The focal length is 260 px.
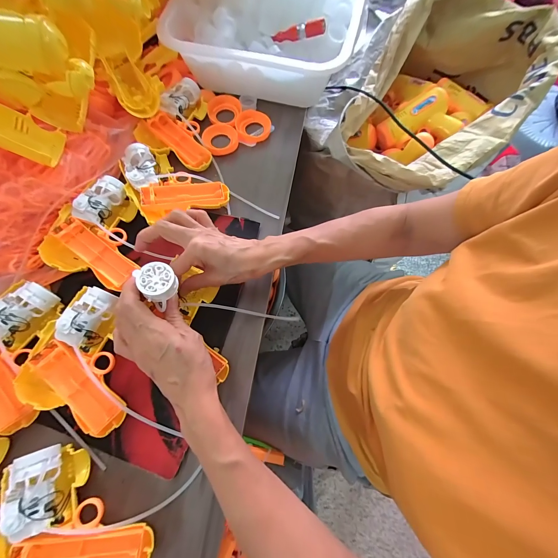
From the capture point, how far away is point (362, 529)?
34.22 inches

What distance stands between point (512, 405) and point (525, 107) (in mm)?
595

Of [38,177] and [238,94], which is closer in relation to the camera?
[38,177]

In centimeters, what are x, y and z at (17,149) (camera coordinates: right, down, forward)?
(-28.8, -14.3, 28.9)

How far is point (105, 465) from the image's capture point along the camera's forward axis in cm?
28.3

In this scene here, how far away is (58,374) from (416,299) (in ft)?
1.288

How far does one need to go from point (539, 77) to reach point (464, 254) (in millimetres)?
542

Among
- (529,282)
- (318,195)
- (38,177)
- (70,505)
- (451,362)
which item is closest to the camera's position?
(529,282)

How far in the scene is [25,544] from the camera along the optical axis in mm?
234

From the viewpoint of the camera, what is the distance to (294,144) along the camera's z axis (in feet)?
1.507

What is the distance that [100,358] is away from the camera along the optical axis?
0.976 feet

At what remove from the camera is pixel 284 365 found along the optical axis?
0.489 m

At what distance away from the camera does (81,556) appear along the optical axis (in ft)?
0.795

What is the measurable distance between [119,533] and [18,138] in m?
0.447

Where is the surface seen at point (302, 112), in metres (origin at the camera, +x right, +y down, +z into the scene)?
(0.042, -0.298, 0.470)

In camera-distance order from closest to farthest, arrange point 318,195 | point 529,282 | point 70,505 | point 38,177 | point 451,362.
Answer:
point 529,282, point 451,362, point 70,505, point 38,177, point 318,195

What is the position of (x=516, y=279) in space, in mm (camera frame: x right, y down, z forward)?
(171, 0, 189)

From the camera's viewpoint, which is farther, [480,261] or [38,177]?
[38,177]

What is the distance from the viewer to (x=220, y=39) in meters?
0.416

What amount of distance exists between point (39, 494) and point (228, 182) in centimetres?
41.1

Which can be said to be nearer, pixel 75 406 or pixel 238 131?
pixel 75 406

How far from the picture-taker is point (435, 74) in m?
0.662

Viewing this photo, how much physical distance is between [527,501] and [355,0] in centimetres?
62.5
